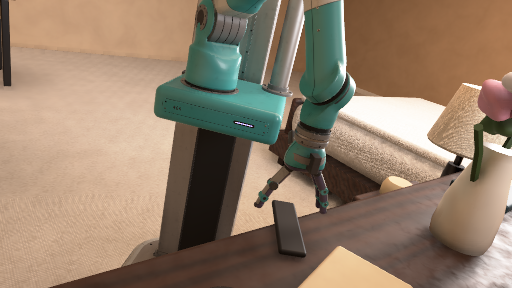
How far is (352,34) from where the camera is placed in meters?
7.128

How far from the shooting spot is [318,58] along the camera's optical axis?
558mm

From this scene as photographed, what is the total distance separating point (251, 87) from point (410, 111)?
245.6cm

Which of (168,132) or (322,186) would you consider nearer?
(322,186)

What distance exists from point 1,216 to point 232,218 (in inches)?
47.65

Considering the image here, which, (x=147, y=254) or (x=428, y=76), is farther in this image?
(x=428, y=76)

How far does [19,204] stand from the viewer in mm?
1793

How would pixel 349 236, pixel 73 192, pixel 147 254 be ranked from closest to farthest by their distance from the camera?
pixel 349 236 < pixel 147 254 < pixel 73 192

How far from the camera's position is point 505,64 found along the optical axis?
16.994 ft

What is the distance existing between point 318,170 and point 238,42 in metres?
0.401

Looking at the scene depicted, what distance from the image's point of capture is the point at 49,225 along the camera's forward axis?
5.575 feet

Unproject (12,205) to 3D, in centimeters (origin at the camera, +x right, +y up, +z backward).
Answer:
(-120.6, -30.5, -177.5)

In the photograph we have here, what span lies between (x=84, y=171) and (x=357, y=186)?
172.6 cm

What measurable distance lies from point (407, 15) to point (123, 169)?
18.941 ft

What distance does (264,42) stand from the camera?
1.023 meters

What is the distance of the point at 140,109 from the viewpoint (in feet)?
11.384

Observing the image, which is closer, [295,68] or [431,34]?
[431,34]

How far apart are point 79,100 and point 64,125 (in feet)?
2.148

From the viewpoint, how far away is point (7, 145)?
2301mm

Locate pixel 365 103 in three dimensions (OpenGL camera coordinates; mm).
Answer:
(902, 333, -2951)

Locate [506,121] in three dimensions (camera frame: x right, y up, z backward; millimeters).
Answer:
(507, 46, -726)

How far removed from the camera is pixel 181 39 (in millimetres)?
6004

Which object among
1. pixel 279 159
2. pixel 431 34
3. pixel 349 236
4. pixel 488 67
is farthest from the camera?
pixel 431 34
